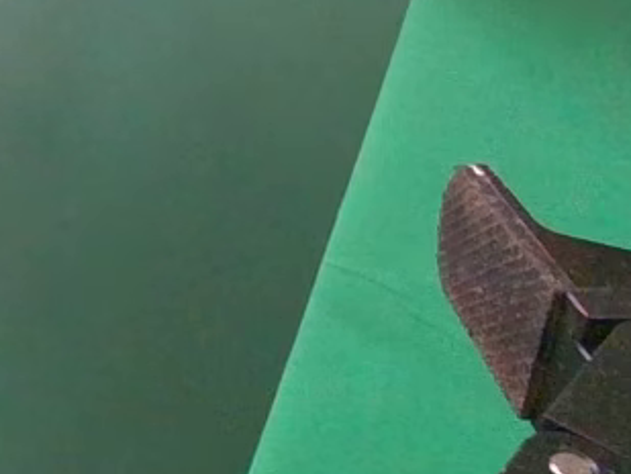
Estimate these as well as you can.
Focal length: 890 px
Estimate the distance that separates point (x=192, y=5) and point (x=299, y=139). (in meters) about 0.290 meters
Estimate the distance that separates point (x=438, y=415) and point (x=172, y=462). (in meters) about 1.207 meters
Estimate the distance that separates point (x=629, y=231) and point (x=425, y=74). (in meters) about 0.094 meters
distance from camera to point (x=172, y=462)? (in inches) about 59.8 inches
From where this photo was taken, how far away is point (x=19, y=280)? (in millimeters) about 1687 millimeters
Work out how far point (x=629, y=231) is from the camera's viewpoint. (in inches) about 13.3 inches
